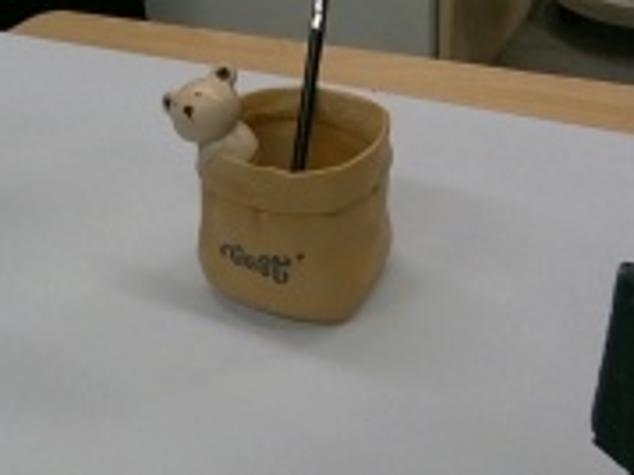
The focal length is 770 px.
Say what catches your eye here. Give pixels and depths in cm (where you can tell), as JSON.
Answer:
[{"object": "thin dark brush", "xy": [313, 30]}, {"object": "holder", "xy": [295, 207], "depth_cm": 29.0}]

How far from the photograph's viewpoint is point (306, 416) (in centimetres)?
28.9

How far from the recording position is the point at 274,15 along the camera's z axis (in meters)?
1.71

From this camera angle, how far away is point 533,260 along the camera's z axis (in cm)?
35.5

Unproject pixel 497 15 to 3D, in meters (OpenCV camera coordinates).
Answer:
(0.405, -0.507, 1.845)

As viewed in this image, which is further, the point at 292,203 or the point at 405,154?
the point at 405,154

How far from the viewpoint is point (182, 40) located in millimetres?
643

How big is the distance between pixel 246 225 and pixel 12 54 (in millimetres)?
396

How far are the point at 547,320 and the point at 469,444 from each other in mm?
73

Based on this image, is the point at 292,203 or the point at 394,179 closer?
the point at 292,203

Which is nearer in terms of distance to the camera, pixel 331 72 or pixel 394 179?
pixel 394 179

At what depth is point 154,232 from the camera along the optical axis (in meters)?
0.39

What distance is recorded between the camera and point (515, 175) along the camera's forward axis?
41.0 cm

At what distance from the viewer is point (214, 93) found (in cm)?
28.6

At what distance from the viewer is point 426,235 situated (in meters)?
0.37

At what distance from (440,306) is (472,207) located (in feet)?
0.25

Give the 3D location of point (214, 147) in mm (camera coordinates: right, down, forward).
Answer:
(-40, -35, 293)

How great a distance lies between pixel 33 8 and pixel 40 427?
4.958 ft
